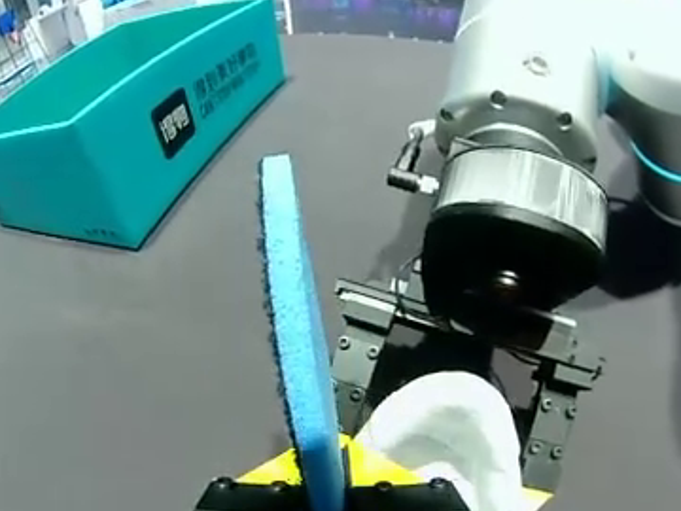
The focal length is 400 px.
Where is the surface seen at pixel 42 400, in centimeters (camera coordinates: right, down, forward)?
(-23.9, 10.7, 23.8)

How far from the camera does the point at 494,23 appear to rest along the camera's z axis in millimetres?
191

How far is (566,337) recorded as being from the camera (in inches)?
6.12

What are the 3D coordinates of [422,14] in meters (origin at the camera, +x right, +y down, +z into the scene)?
(0.879, -2.700, 3.803)

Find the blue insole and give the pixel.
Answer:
(297, 320)

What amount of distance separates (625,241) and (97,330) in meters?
0.479

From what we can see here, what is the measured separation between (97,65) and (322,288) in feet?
1.815

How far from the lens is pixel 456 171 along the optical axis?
131 mm

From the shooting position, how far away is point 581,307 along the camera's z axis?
10.57 inches

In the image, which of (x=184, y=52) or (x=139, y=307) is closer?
(x=139, y=307)

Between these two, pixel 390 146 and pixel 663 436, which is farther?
pixel 390 146

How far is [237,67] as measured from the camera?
1.426 feet

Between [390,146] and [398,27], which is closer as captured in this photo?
[390,146]

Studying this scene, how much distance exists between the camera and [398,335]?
10.42 inches

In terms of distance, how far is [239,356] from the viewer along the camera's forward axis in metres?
0.261

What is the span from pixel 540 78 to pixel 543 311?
0.115 metres

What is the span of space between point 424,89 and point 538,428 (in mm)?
488

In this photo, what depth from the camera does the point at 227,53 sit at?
40.7cm
